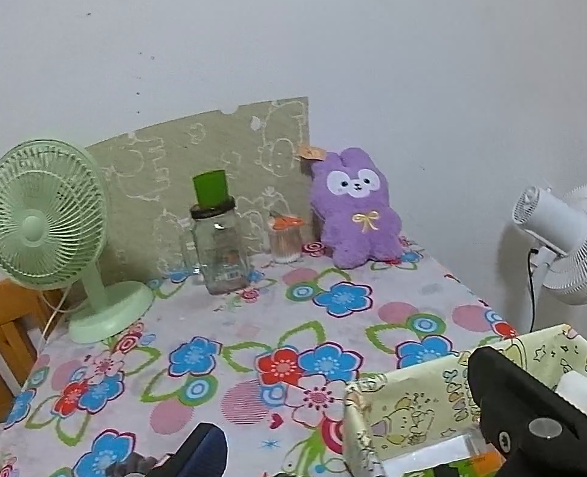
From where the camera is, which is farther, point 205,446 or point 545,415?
point 205,446

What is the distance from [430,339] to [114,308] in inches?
19.65

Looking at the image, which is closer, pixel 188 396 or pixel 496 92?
pixel 188 396

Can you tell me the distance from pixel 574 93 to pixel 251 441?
3.311 ft

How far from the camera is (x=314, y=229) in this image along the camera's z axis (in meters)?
0.741

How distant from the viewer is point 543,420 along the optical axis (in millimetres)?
54

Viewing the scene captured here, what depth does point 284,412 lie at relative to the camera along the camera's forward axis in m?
0.337

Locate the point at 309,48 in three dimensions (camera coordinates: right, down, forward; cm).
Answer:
(1.0, -35.3, 62.5)

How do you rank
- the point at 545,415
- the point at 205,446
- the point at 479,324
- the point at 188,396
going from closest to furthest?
the point at 545,415 → the point at 205,446 → the point at 188,396 → the point at 479,324

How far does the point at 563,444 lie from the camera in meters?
0.044

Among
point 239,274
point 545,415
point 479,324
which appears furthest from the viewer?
point 239,274

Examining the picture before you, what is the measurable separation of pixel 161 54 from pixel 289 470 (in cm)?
66.2

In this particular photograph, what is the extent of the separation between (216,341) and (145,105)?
1.442 ft

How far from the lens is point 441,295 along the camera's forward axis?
490mm

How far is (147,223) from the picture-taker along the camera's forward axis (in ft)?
2.242

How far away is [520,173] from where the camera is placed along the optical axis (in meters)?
0.765

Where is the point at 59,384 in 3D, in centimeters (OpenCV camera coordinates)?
(-35.7, 18.1, 44.1)

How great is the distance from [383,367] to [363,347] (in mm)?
44

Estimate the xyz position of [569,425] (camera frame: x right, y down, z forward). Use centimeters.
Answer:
(5.3, 3.5, 5.1)

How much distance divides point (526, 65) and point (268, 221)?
0.674 metres

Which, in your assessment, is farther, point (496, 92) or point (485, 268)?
point (485, 268)

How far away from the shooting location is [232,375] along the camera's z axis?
40.2 cm

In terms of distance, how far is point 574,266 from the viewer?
61.0cm
